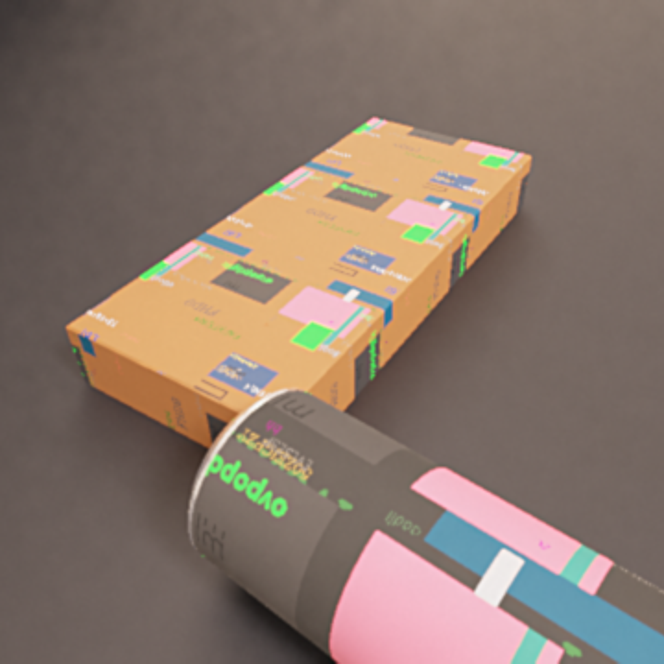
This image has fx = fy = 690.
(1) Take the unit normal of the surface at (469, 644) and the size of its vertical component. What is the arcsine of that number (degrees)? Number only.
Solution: 51
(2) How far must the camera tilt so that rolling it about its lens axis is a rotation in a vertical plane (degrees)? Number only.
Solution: 40
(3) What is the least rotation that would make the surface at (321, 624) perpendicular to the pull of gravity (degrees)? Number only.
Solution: 79
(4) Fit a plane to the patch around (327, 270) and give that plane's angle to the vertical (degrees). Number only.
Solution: 90
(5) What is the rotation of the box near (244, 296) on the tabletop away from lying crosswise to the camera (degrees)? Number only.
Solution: 57
